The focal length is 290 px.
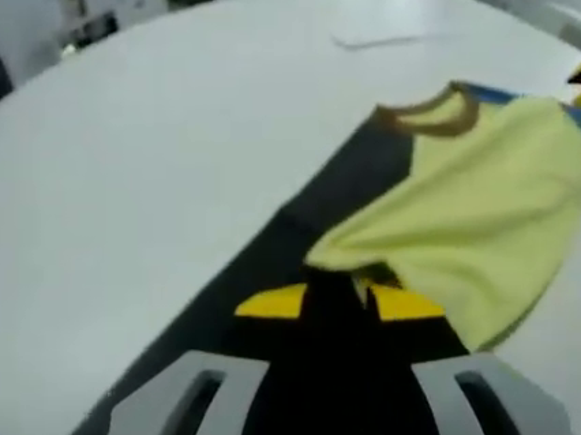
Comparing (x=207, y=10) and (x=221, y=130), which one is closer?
(x=221, y=130)

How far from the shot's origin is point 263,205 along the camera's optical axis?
0.696 ft

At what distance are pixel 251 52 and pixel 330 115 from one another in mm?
213

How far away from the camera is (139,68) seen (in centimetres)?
40.8

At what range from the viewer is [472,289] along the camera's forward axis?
0.14 metres

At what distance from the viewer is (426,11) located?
0.51 m

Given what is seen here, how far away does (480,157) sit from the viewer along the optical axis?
0.21 m

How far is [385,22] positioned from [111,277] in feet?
1.92

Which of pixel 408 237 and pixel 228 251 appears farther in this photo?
pixel 228 251

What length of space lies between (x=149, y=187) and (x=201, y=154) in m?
0.06

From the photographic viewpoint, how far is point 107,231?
0.21m

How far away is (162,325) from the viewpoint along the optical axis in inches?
6.42

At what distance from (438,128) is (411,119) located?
0.094ft

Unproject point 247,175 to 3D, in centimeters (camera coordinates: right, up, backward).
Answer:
(-3.5, 3.3, -23.2)

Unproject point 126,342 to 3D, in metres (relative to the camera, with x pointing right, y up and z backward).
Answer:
(-0.110, -0.086, -0.156)

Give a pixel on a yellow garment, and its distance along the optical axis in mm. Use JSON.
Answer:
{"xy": [476, 209], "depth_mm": 176}

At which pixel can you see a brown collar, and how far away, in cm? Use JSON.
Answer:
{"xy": [431, 113], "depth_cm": 25.2}

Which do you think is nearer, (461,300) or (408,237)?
(461,300)

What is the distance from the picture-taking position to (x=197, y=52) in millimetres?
413
